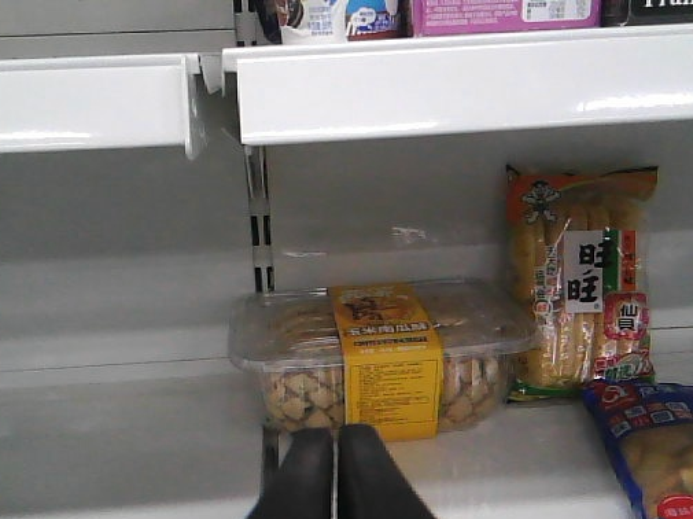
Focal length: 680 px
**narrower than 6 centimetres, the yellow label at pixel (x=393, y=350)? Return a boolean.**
false

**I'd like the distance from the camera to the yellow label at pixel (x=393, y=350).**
49.8 centimetres

